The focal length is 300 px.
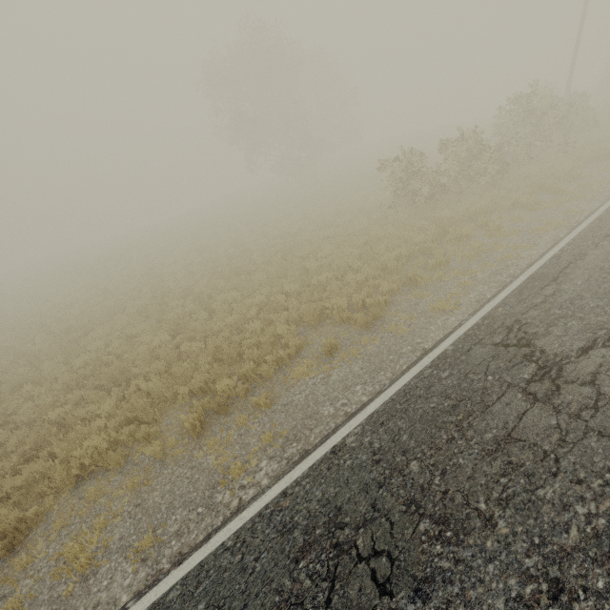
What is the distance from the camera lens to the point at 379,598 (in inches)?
124

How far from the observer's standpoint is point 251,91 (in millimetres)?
31609

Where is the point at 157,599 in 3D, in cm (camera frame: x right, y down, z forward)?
(-183, 366, 379)

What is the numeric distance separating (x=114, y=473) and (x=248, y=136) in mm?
30430

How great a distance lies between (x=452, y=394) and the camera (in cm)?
504

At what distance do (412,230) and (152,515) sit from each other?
483 inches

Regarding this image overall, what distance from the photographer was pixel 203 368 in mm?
8094

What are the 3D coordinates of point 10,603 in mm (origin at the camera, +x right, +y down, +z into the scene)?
(-4154, 4221, 4309)

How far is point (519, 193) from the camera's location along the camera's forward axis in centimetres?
1270

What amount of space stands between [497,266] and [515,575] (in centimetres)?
726

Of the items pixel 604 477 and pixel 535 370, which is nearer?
pixel 604 477

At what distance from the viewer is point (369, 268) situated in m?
10.4

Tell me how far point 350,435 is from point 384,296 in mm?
4216

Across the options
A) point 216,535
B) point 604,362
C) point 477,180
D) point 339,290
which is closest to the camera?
point 216,535

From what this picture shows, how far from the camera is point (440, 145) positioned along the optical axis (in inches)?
550

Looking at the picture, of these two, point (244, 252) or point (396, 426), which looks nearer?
point (396, 426)

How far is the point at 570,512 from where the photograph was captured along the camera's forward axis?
3.27m

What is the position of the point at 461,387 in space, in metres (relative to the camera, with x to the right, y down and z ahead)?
(2.62, 1.38, 5.10)

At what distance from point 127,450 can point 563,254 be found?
11.2 meters

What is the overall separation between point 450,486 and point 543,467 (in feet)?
3.68

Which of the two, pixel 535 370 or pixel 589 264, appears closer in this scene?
pixel 535 370

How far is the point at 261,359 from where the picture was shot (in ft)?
24.5

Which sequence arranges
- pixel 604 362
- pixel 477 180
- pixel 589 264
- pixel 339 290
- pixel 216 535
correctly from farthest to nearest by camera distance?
1. pixel 477 180
2. pixel 339 290
3. pixel 589 264
4. pixel 604 362
5. pixel 216 535
